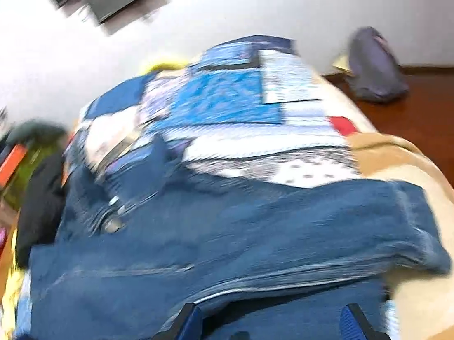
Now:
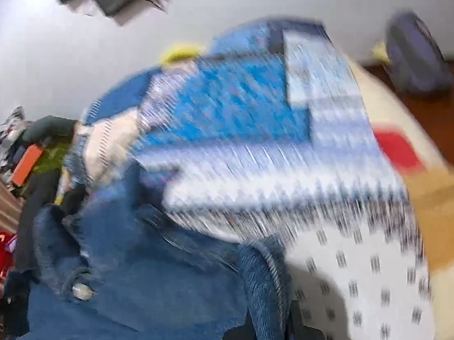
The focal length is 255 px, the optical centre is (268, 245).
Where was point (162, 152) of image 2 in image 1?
[171, 131]
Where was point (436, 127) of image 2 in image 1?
[391, 127]
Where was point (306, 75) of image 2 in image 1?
[278, 81]
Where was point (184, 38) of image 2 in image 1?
[165, 50]
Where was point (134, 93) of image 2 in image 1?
[131, 95]
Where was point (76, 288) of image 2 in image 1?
[107, 224]
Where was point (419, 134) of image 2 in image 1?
[363, 120]
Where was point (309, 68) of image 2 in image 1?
[281, 76]
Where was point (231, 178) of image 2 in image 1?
[231, 143]
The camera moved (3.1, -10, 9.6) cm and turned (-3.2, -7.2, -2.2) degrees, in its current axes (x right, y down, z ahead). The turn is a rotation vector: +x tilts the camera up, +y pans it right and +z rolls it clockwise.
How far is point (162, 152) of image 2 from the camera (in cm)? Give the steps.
Match in image 1: (171, 131)
Lens distortion: too large to triangulate
Estimated depth ≈ 29.2 cm
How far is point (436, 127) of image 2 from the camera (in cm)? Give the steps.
Match in image 1: (391, 127)
Lens distortion: too large to triangulate
Estimated depth ≈ 78.6 cm
